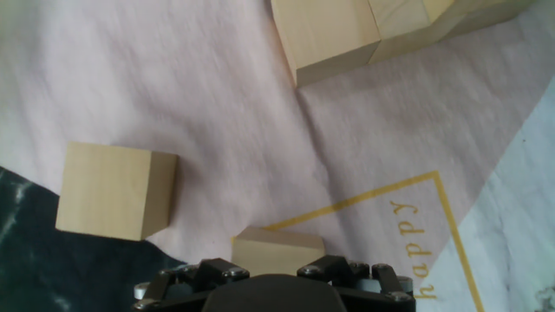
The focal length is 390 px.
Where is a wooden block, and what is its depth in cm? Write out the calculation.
Pixel: (118, 178)
Edges: (110, 237), (122, 147)
Size in the image = √((122 − 110)² + (237 − 147)²) = 91 px
True size ≈ 5.9 cm
Depth = focal length × true size ÷ size in the image = 390 × 5.9 ÷ 91 = 25.3 cm
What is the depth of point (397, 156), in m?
0.310
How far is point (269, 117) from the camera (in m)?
0.316
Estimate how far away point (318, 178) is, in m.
0.311
